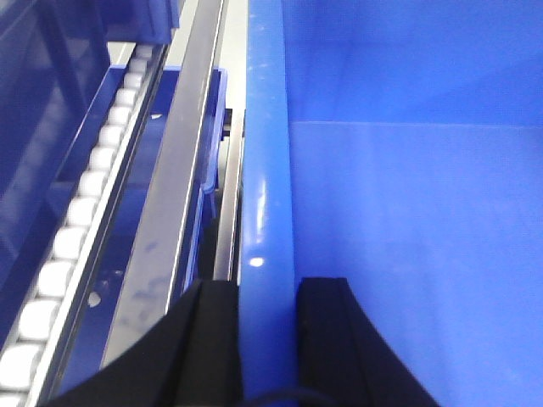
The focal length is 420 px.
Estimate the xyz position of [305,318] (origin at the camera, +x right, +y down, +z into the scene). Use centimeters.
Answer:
(1.0, 3.0, 9.5)

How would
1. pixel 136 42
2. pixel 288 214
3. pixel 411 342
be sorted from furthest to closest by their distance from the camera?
1. pixel 136 42
2. pixel 411 342
3. pixel 288 214

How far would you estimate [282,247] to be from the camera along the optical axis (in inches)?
4.65

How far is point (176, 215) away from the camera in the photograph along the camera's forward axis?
35.7 cm

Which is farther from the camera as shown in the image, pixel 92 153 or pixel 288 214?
pixel 92 153

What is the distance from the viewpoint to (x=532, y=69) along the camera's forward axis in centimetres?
29.3

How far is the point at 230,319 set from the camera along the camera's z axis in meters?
0.097

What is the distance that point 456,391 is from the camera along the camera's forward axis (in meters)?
0.243

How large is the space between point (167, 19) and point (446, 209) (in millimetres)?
448

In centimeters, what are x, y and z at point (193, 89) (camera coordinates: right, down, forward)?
(-7.6, -10.7, 46.6)

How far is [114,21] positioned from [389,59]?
40.1cm

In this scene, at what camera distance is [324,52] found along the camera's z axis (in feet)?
0.921

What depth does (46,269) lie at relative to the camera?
0.360 meters

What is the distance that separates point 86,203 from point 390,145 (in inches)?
11.42

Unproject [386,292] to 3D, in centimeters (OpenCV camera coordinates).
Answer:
(8.1, 7.0, 27.5)

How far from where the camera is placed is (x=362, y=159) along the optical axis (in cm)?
32.7

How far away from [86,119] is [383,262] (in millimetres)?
363

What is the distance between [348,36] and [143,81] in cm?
35.6

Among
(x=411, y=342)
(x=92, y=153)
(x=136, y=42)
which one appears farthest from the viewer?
(x=136, y=42)

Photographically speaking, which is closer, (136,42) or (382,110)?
(382,110)

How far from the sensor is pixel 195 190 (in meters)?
0.382

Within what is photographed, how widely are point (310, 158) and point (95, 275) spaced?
223mm
